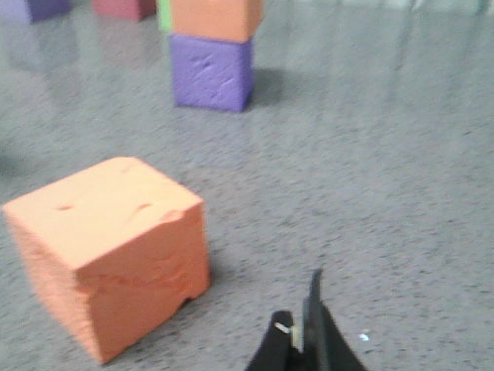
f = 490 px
1. If a detector's box slid from the orange cube at column 110, row 238 onto the top block at column 222, row 13 by mistake, did it slide right or left?
right
2. If you walked around to the far side and faced the camera, would the orange cube at column 110, row 238 be on your left or right relative to the top block at column 222, row 13?
right
